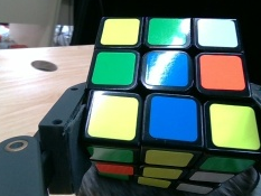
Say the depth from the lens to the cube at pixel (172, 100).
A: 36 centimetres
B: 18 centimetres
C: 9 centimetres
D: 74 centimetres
C
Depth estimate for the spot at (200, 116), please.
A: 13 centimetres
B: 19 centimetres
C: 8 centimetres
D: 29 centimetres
C
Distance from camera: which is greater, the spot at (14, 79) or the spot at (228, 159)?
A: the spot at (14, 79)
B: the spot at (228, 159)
A
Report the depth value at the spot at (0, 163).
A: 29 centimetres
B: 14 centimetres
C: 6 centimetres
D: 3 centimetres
C
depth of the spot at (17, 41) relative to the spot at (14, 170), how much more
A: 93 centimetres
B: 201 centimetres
B
